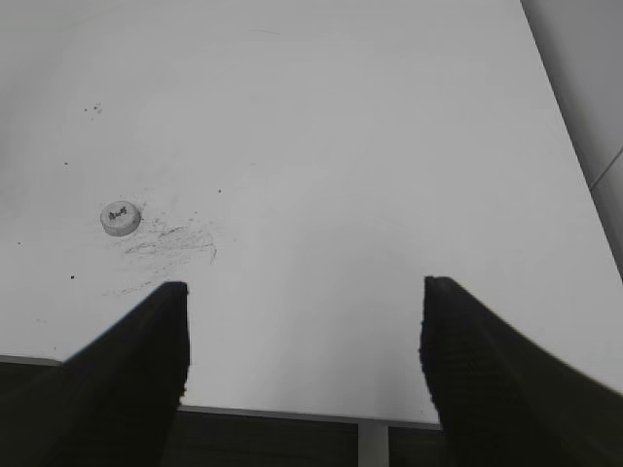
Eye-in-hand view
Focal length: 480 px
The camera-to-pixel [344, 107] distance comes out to 20 in.
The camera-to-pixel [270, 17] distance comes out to 23 in.
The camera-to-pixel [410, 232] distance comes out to 16 in.
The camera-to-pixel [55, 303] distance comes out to 14 in.
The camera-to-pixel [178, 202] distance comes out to 17 in.
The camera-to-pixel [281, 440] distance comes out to 43 in.
